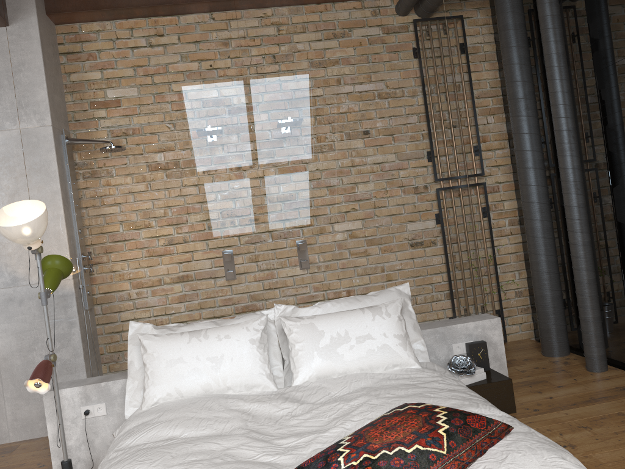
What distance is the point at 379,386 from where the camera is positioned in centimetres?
262

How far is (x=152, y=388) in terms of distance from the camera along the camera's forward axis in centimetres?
280

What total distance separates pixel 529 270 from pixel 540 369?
3.74 ft

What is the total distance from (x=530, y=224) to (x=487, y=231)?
22.0 inches

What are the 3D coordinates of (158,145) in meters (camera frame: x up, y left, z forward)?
(0.56, 0.97, 3.43)

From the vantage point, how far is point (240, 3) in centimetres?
351

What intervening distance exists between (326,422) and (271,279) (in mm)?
1336

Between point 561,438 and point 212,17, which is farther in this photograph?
point 212,17

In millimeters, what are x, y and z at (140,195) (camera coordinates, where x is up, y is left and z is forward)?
(244, 1087, 3413)

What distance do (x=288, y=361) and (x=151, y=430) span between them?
897mm

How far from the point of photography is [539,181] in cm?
414

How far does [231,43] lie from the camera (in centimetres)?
350

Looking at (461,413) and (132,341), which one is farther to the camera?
(132,341)

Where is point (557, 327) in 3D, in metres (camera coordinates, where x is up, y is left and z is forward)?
(-0.71, -1.88, 4.14)

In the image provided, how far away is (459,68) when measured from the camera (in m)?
4.72

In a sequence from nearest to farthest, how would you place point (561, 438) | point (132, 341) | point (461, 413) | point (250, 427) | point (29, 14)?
point (461, 413) → point (250, 427) → point (561, 438) → point (132, 341) → point (29, 14)

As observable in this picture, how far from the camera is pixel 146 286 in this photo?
341cm

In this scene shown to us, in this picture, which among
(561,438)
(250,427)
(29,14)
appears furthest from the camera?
(29,14)

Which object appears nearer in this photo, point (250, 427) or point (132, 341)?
point (250, 427)

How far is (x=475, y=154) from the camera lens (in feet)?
15.5

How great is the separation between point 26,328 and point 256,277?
1802 millimetres

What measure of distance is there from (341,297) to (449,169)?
113cm

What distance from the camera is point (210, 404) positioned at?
8.65 feet
